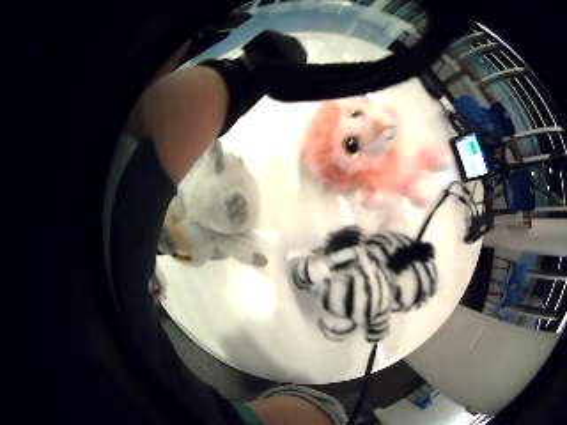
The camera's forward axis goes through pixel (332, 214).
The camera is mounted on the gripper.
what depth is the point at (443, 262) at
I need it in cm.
It's roughly 25.2 cm from the lens.
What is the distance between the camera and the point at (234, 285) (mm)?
About 139 mm from the camera.
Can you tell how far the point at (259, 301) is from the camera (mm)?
Looks like 144 mm.
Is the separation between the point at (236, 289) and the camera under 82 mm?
No
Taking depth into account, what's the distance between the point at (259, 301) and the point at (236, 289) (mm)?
roughly 33 mm
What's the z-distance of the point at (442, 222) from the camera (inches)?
I'd say 10.2 in.
